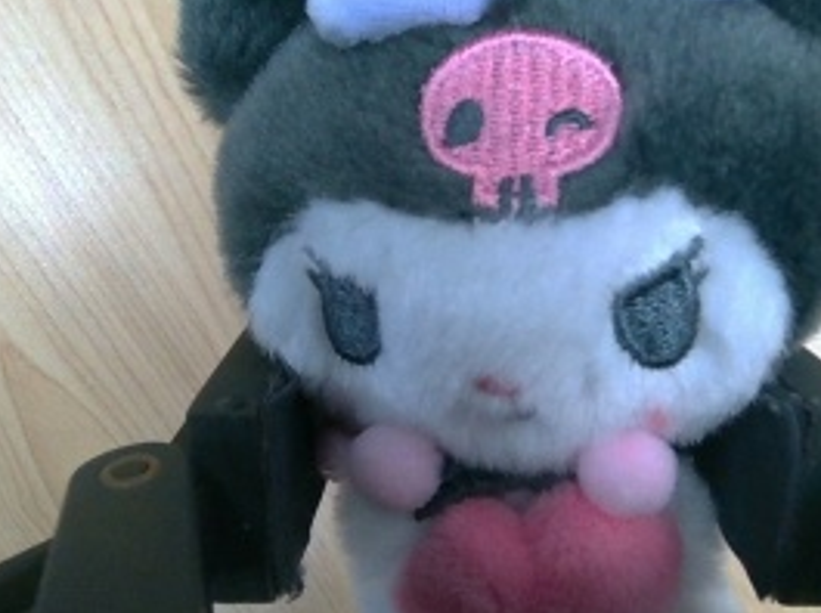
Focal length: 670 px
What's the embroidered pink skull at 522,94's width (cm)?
1.5 centimeters.
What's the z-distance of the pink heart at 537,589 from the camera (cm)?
7.0 centimeters.
